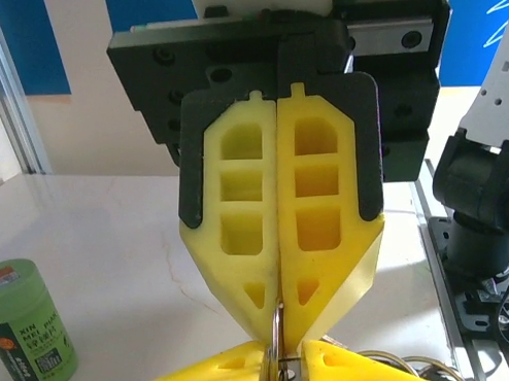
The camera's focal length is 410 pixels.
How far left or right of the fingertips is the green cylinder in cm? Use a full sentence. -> The horizontal offset in the image from the tool tip to the green cylinder is 19.8 centimeters left.
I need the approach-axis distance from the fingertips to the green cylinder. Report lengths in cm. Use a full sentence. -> The axial distance from the jaws to the green cylinder is 16.6 centimeters.
